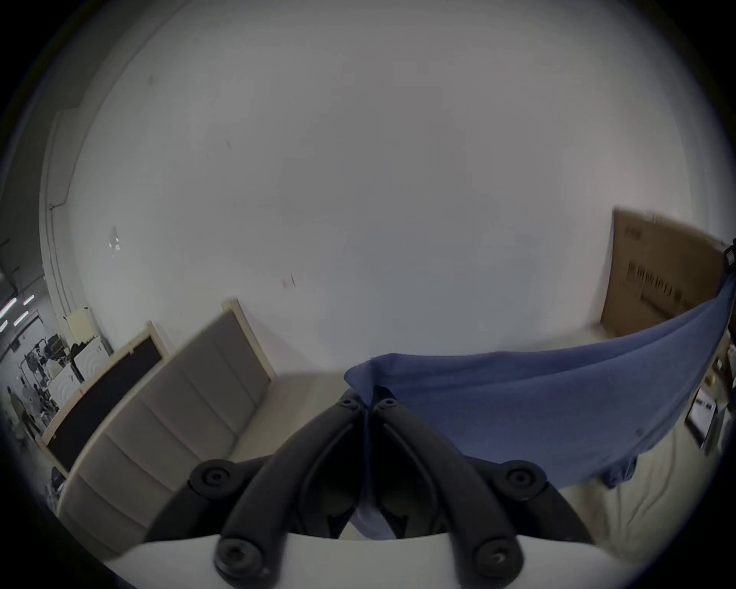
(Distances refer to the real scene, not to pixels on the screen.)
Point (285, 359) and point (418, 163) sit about 86.8 centimetres from each other.
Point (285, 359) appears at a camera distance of 86.0 centimetres.
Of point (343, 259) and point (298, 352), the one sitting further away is point (298, 352).
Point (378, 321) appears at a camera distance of 72.2 centimetres.
